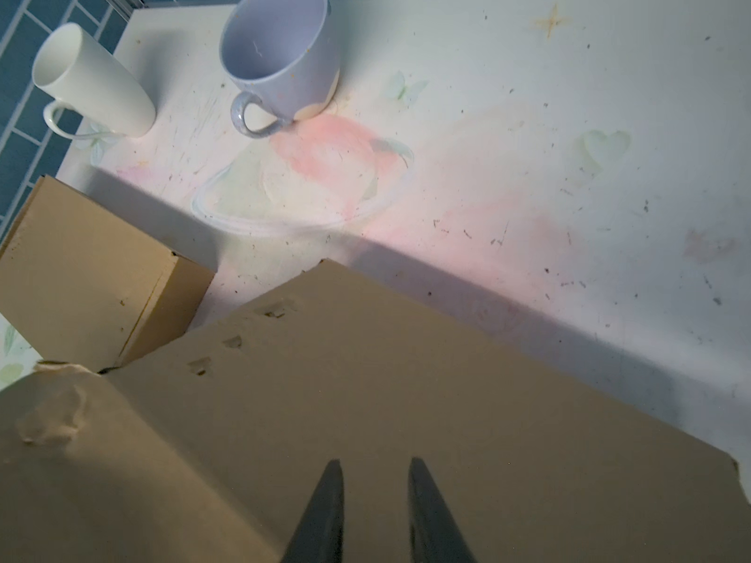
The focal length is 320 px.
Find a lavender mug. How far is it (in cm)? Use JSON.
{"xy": [293, 38], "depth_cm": 35.7}
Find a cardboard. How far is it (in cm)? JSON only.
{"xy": [92, 290], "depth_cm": 33.6}
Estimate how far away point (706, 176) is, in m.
0.240
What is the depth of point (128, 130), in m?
0.438
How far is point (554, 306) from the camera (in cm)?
25.1
